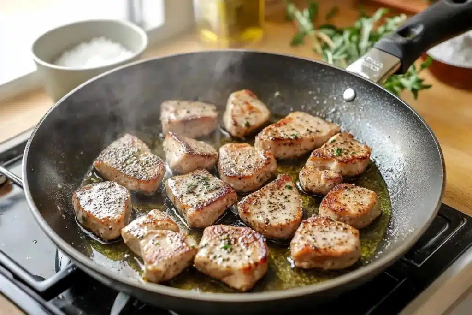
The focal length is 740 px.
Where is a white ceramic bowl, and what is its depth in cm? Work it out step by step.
Location: (73, 38)
Edge pixels: (37, 69), (142, 29)
Size in the image = √((142 - 37)² + (69 - 29)²) = 112 px
True size ≈ 11.0 cm
Depth = focal length × true size / size in the image = 740 × 11.0 / 112 = 72.7 cm
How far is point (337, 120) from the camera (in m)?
0.697
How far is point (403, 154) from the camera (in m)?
0.636
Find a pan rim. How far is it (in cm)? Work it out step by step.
Location: (245, 295)
Edge pixels: (33, 213), (432, 219)
Size in the image = √((432 - 33)² + (219 - 213)²) = 399 px
True size ≈ 26.3 cm
Depth = focal length × true size / size in the image = 740 × 26.3 / 399 = 48.8 cm
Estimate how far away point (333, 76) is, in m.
0.696
